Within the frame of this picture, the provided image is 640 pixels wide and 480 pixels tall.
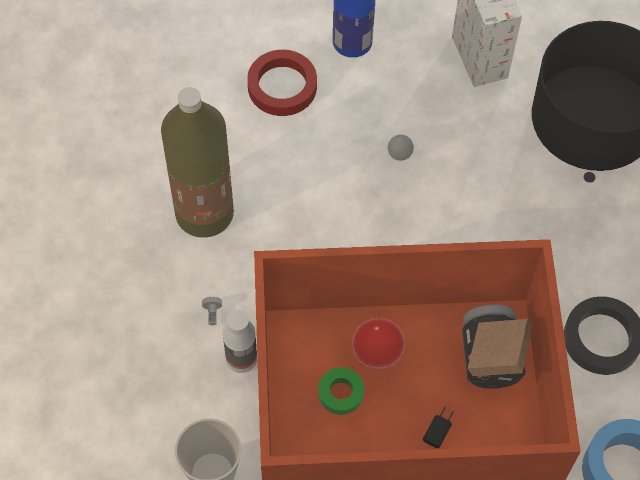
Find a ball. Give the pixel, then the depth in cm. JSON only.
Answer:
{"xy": [400, 147], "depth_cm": 211.3}

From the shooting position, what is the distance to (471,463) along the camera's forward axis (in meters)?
1.774

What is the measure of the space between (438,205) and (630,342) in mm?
350

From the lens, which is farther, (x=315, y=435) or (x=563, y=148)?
(x=563, y=148)

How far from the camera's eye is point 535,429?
6.375 feet

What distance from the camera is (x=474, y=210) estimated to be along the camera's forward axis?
2.106 metres

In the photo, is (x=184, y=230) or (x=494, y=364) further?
(x=184, y=230)

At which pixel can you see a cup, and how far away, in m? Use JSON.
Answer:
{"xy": [208, 450], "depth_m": 1.913}

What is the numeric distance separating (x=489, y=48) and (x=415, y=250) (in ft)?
1.338

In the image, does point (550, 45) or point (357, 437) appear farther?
point (550, 45)

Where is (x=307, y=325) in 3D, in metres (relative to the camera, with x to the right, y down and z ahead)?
(-0.018, 0.123, 2.013)

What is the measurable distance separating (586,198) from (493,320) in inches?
11.91

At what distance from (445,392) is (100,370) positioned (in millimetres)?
487

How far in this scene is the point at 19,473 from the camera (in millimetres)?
1910

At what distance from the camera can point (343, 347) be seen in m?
1.997

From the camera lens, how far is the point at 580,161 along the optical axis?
2.125 meters

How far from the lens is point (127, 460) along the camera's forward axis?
1920 millimetres

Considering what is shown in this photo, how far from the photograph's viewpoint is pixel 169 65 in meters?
2.222

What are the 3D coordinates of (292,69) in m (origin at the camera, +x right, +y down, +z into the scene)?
(-0.044, -0.270, 2.221)
